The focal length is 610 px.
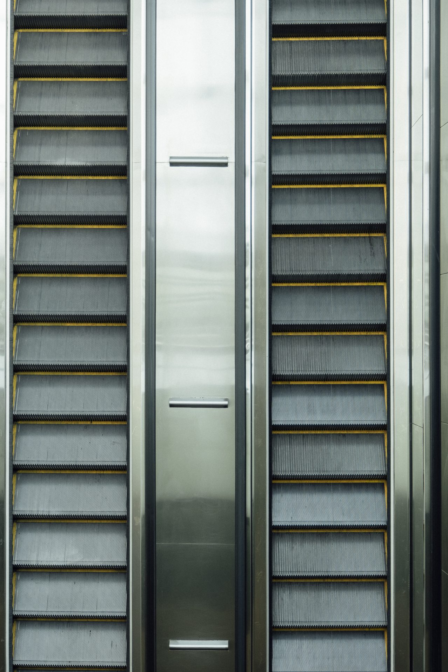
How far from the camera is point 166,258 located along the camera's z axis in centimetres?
242

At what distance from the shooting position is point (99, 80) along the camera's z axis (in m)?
2.42

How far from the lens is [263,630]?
97.0 inches

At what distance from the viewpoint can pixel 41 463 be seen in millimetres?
2468

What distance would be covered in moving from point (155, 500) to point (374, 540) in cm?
88

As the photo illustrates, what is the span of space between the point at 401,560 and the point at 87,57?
2.35 meters

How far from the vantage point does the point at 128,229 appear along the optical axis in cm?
240

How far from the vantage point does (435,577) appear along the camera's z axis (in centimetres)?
244

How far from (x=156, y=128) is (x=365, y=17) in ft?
3.09

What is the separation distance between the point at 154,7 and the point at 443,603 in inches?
101

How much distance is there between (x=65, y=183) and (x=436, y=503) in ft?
6.34

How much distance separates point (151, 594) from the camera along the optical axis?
248 centimetres

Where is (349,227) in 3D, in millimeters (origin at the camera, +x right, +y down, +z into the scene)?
(499, -434, 2436)

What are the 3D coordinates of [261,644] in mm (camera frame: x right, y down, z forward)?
(142, 1194, 2465)

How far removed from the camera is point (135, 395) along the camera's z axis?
2.40m

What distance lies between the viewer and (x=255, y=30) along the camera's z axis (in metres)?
2.33

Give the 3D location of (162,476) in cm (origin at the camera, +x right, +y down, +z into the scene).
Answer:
(-24, 55, 246)

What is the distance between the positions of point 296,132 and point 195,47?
52 centimetres
